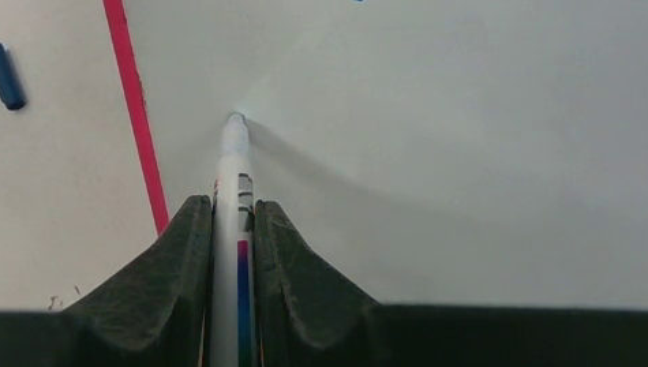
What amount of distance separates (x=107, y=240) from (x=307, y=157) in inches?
6.74

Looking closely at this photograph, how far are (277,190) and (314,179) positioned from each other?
13mm

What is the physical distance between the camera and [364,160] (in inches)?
7.19

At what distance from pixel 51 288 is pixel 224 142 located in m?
0.198

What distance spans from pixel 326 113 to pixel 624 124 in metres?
0.077

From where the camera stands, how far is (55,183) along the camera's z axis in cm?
31.8

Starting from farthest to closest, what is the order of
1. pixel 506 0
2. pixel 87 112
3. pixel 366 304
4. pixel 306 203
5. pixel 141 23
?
1. pixel 87 112
2. pixel 306 203
3. pixel 141 23
4. pixel 506 0
5. pixel 366 304

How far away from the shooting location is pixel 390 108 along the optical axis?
0.171 meters

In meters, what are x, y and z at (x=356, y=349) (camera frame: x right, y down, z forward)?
(0.002, 0.010, 0.037)

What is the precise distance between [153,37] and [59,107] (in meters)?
0.185

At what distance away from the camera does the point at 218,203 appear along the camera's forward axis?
0.444 ft

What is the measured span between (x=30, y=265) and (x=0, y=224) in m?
0.032

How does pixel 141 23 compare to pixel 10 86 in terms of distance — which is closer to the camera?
pixel 141 23

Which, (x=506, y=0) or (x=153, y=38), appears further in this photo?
(x=153, y=38)

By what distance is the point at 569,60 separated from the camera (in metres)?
0.154

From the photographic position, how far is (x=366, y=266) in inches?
8.20

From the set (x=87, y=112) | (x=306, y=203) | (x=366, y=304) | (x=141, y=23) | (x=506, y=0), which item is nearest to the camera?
(x=366, y=304)

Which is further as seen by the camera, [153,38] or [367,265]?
[367,265]

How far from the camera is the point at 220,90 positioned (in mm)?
177

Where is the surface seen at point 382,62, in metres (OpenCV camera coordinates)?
(0.015, -0.033, 0.162)

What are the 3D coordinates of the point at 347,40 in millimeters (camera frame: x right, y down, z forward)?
(6, -39, 160)

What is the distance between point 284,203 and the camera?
19.7cm

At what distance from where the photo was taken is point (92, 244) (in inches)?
12.21
